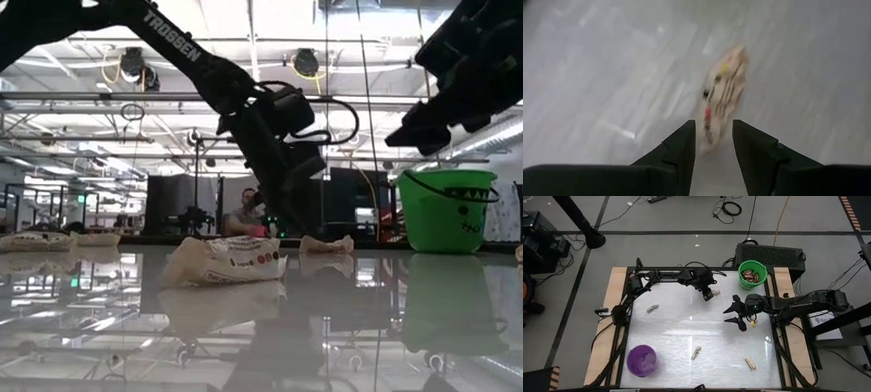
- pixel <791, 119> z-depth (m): 0.14
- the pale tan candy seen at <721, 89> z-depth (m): 0.14
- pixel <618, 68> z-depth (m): 0.13
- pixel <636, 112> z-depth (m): 0.13
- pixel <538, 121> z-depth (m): 0.12
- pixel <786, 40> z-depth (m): 0.15
